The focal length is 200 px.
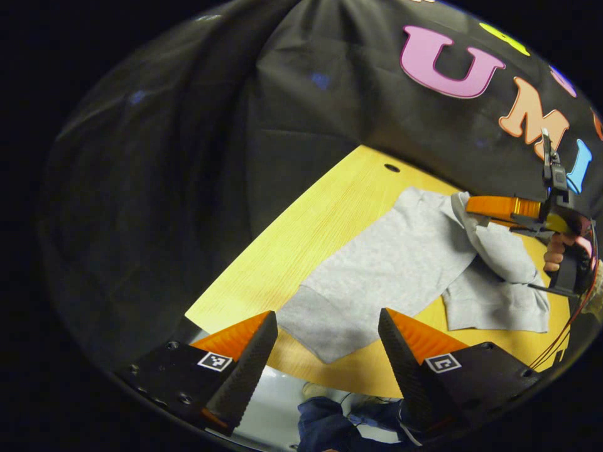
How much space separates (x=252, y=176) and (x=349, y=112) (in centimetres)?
41.7

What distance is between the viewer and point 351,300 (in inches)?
8.25

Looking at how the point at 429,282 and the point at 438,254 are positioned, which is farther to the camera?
the point at 438,254

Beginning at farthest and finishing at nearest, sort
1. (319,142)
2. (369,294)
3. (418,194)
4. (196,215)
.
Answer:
1. (319,142)
2. (196,215)
3. (418,194)
4. (369,294)

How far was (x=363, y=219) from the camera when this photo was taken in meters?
0.337

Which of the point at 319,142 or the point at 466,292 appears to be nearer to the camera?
the point at 466,292

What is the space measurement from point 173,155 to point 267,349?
0.467 m

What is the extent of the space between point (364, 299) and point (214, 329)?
0.565 feet

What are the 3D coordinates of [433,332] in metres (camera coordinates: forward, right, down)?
(0.084, 0.076, 0.073)

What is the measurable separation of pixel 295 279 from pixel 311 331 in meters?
0.072

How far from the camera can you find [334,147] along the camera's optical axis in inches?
25.12

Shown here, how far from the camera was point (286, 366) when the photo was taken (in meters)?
0.147

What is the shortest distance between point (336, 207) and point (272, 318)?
0.860ft

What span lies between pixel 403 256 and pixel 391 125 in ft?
1.699

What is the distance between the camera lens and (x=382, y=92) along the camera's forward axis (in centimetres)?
45.9

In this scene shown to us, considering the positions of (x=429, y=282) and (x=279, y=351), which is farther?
(x=429, y=282)

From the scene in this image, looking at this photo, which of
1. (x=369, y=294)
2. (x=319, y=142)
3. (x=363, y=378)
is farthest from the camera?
(x=319, y=142)

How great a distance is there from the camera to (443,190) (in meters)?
0.507

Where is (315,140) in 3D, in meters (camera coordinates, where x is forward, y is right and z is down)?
(0.615, 0.038, -0.324)

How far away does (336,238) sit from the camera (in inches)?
11.59

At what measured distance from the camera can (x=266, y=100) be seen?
0.509 m

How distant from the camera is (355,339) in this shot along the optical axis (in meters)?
0.172

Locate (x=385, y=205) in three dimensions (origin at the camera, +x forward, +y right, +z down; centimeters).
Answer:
(38.2, 16.9, -4.8)
